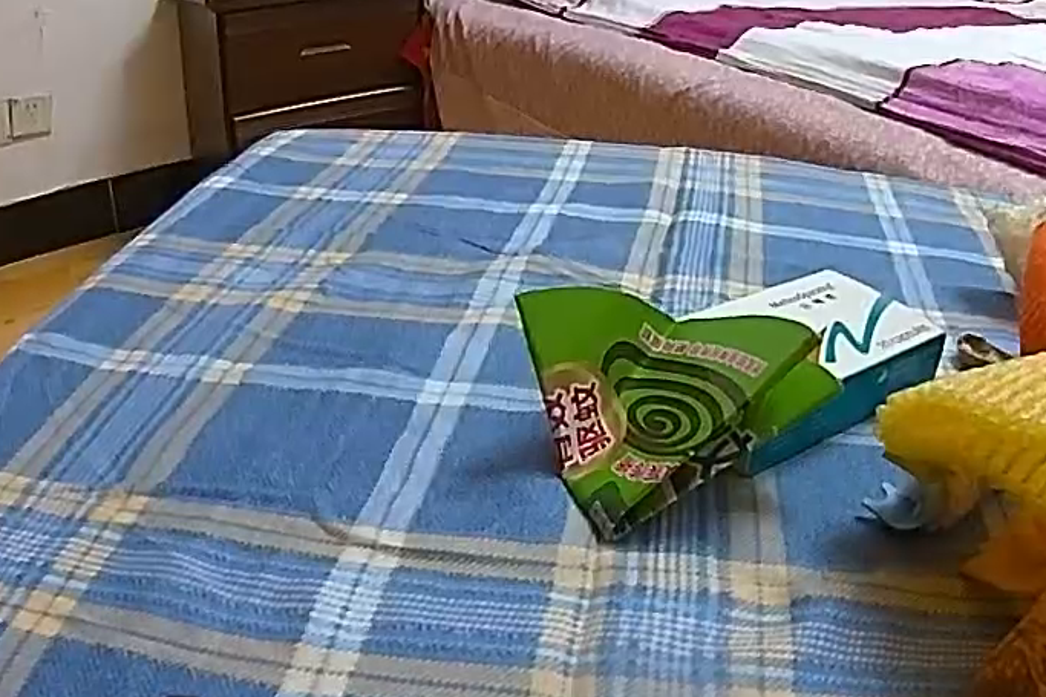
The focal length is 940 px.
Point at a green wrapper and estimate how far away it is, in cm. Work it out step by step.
Pixel: (654, 403)
Edge pixels: (549, 419), (815, 353)
Apparent size = √((815 - 549)² + (419 - 353)²) = 274 px
True size ≈ 6.6 cm
Distance = focal length × true size / apparent size = 940 × 6.6 / 274 = 22.6 cm
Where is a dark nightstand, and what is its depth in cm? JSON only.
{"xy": [305, 49], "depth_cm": 155.5}
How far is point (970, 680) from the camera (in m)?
0.182
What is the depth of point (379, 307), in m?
0.308
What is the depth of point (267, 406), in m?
0.254
